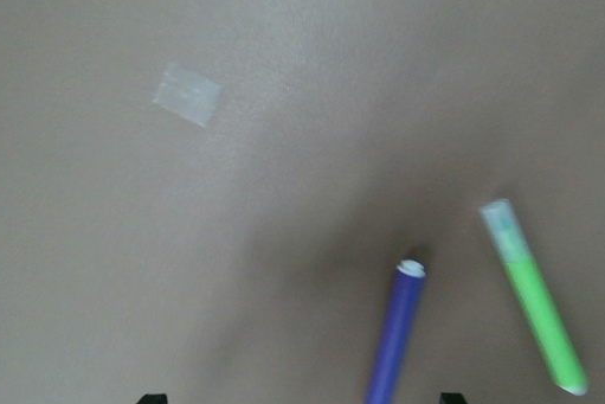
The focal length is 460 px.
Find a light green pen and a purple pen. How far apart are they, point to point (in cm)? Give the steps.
Light green pen: pixel (499, 216), depth: about 26.0 cm
Purple pen: pixel (409, 275), depth: about 25.8 cm
Gap across the image: about 6.1 cm
Depth gap = 26.0 - 25.8 = 0.2 cm
Distance = sqrt(gap across the image^2 + depth gap^2) = sqrt(6.1^2 + 0.2^2) = 6.1 cm
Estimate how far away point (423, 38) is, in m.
0.243
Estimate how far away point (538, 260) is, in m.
0.271
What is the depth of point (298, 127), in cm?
24.8
